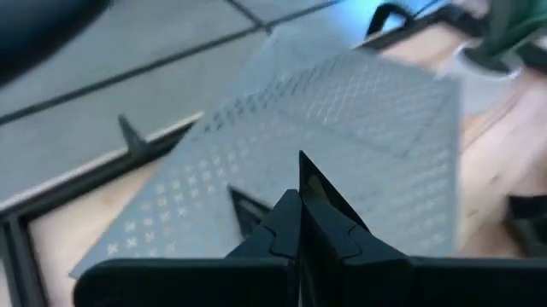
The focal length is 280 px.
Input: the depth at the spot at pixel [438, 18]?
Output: 63.9 cm
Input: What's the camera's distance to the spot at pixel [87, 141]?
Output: 148.6 cm
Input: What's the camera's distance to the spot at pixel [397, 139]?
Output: 42.2 cm
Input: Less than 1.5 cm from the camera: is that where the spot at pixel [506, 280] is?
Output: nope
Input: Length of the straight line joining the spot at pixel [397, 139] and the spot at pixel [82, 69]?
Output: 211.6 cm
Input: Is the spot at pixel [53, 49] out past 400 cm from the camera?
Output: nope
